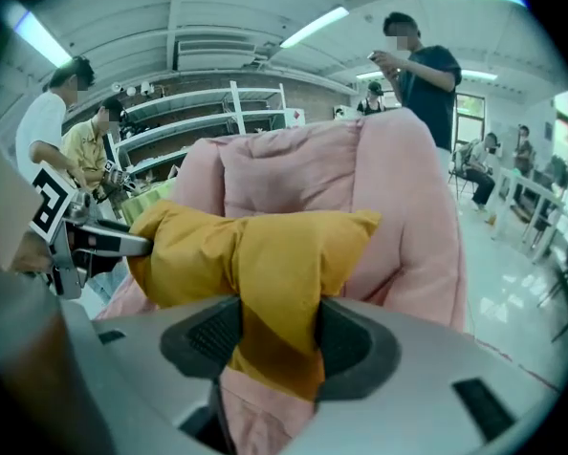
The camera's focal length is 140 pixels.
point (384, 133) z distance from camera = 21 centimeters
point (313, 106) depth value = 315 centimeters
more distant: point (166, 149) or point (292, 100) = Point (292, 100)
farther one between point (177, 144) and point (376, 123) = Point (177, 144)
spatial distance point (166, 149) to point (376, 123) = 290 centimeters
camera-to-point (274, 172) distance = 31 centimeters
point (384, 133) to point (292, 100) straight line = 385 centimeters
